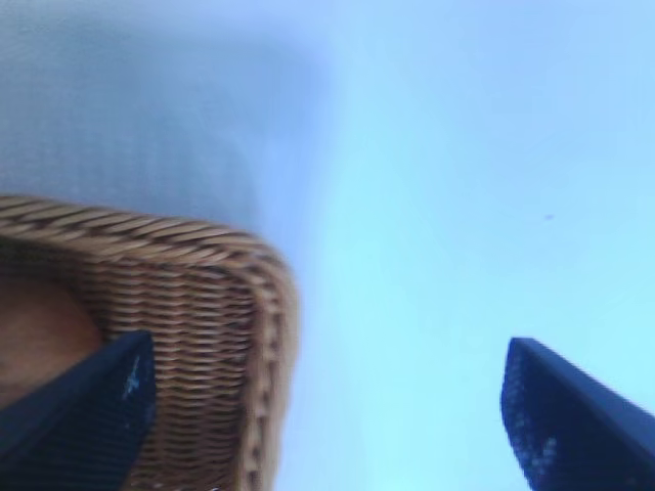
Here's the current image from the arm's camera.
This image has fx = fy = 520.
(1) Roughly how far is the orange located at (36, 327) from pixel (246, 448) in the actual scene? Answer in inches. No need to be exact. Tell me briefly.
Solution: The direct distance between the orange located at (36, 327) and pixel (246, 448) works out to 5 inches.
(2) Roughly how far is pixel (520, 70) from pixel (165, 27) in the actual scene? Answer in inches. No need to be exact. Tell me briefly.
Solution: The direct distance between pixel (520, 70) and pixel (165, 27) works out to 8 inches.
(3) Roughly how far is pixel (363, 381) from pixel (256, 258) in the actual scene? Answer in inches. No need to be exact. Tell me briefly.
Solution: The direct distance between pixel (363, 381) and pixel (256, 258) works out to 5 inches.
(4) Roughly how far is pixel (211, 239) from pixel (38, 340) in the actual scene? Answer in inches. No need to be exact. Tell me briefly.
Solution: The direct distance between pixel (211, 239) and pixel (38, 340) works out to 5 inches.
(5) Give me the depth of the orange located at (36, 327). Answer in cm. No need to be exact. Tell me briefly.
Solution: Along the camera's viewing axis, the orange located at (36, 327) is 26 centimeters out.
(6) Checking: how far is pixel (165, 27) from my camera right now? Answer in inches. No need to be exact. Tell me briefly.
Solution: The camera is separated from pixel (165, 27) by 11 inches.
